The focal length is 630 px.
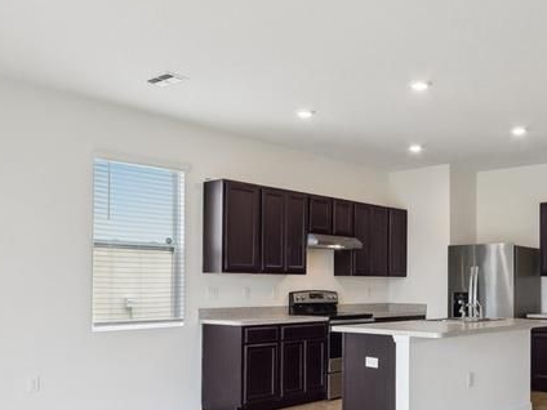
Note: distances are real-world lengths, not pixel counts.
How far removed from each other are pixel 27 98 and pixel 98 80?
63cm

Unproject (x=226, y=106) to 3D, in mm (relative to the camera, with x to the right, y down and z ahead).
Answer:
(-359, -828, 5830)

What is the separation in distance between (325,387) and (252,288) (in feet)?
4.30

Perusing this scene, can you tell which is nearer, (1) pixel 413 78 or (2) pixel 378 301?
(1) pixel 413 78

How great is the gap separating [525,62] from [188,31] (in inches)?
88.1

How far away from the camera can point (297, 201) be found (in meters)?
6.97

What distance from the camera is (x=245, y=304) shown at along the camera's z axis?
22.2 feet

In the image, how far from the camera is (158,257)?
20.4ft

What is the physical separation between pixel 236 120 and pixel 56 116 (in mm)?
1517

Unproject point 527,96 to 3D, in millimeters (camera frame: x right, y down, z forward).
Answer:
(2073, -892, 5020)

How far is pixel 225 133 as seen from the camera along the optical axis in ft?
22.3

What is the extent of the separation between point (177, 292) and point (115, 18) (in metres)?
2.88

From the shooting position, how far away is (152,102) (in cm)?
584

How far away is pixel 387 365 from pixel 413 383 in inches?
10.3

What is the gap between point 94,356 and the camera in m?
5.64

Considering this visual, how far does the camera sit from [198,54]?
4.62m

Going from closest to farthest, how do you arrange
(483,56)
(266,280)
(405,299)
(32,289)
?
(483,56), (32,289), (266,280), (405,299)

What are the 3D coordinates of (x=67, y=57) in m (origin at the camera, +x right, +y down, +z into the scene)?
(-1.34, -0.97, 4.84)

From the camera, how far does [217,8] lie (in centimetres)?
387

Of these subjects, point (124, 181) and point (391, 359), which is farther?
point (124, 181)

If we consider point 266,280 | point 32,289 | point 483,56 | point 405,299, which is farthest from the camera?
point 405,299

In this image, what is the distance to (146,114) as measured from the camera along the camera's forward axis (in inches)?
245

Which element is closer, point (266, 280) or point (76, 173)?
point (76, 173)
